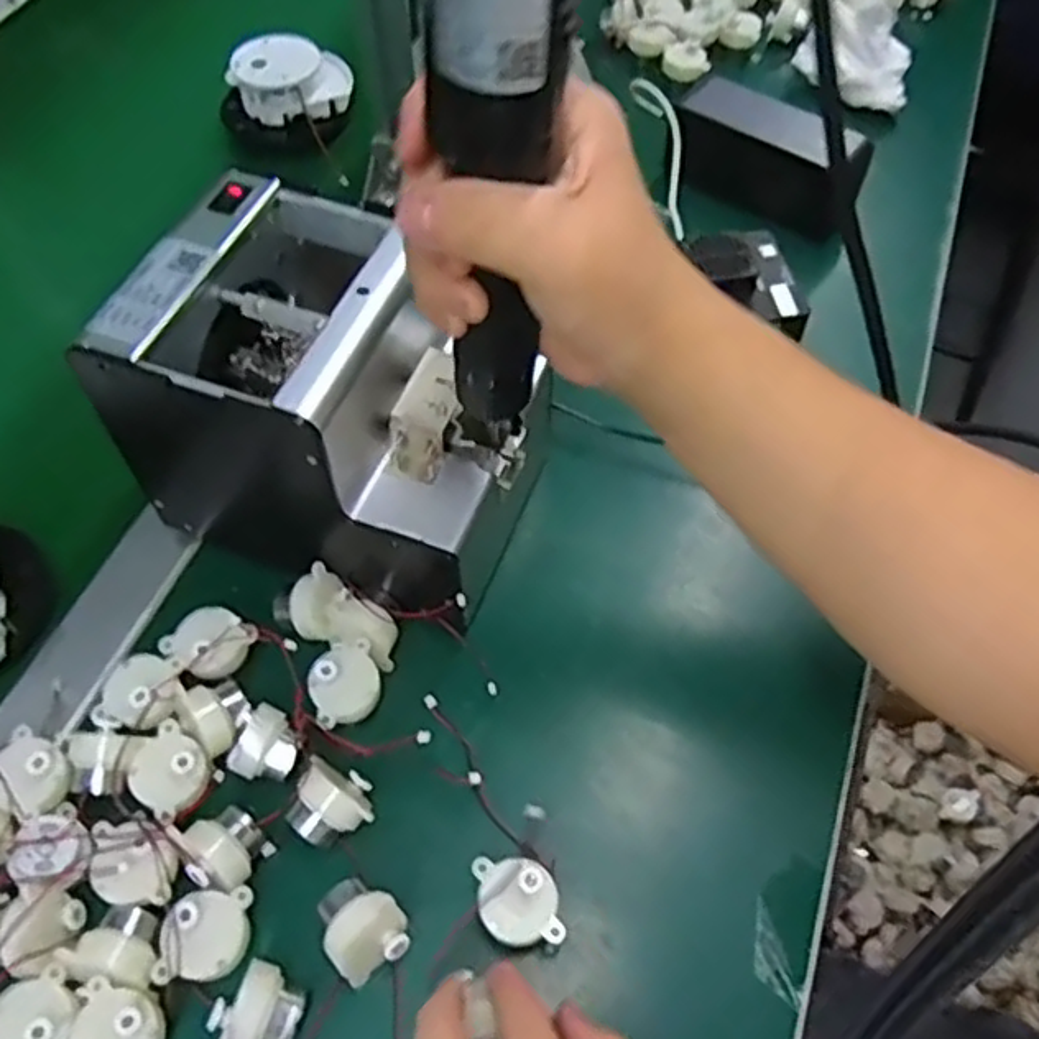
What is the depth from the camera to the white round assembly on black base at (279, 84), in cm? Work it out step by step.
Edges: (222, 101), (353, 101)
Actual size across the view ≈ 9.4 cm
Apparent size = 353 - 222 = 131 px
Focal length ≈ 910 px
Distance = focal length × actual size / apparent size = 910 × 9.4 / 131 = 65.3 cm
